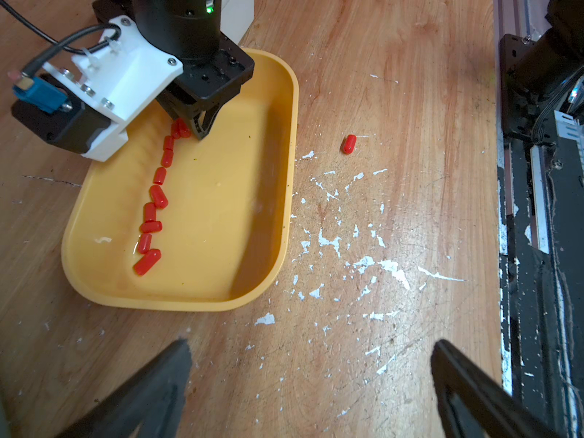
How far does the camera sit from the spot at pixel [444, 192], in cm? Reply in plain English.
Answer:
The distance between the lens and the spot at pixel [444, 192] is 28.2 cm.
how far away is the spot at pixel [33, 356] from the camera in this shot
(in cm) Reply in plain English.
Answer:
Relative to the camera, the spot at pixel [33, 356] sits at a depth of 22.1 cm.
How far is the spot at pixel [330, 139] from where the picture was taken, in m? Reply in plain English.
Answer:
The spot at pixel [330, 139] appears at a camera distance of 0.302 m.
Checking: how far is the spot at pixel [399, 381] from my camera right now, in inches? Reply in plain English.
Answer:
The spot at pixel [399, 381] lies at roughly 8.6 in from the camera.
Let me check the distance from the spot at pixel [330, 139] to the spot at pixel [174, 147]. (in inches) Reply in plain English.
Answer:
The estimated distance from the spot at pixel [174, 147] to the spot at pixel [330, 139] is 7.3 in.
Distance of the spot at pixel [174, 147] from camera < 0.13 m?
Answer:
No.
